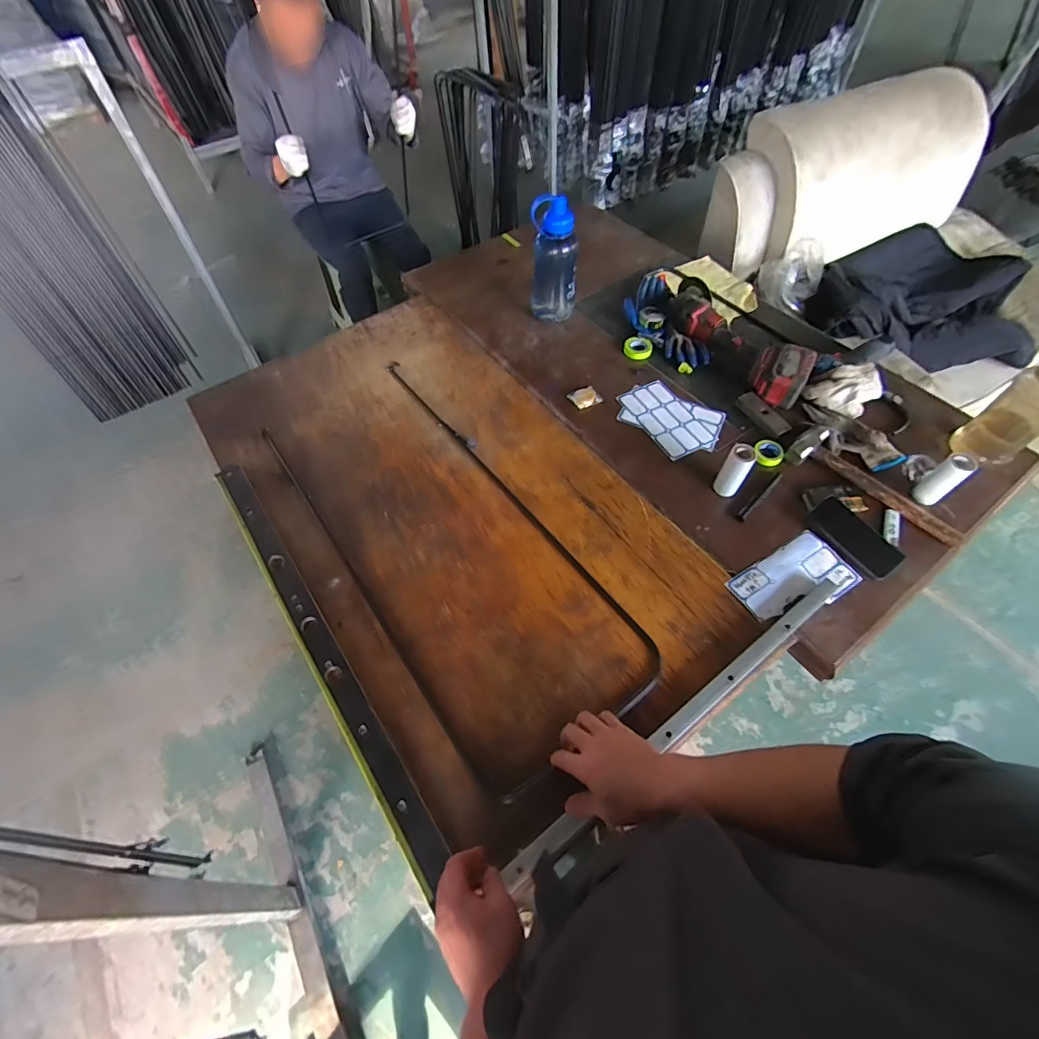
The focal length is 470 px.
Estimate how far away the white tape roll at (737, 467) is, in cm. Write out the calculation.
Opposite edges: (749, 444), (719, 496)
True size ≈ 11.1 cm
Apparent size = √((749 − 719)² + (496 − 444)²) = 60 px
Distance from the camera = focal length × true size ÷ apparent size = 470 × 11.1 ÷ 60 = 87.0 cm
